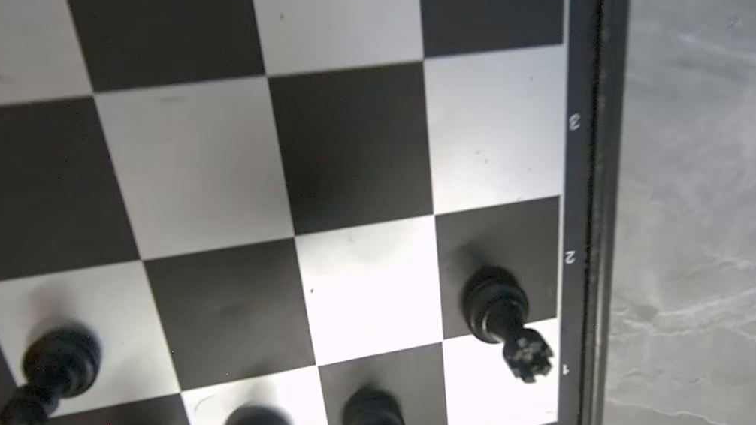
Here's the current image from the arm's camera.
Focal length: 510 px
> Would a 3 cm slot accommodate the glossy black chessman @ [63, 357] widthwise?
yes
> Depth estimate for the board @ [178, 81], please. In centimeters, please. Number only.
10.9
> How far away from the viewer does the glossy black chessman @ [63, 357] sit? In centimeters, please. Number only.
11.7
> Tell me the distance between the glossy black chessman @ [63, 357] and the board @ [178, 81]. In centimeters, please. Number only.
6.5
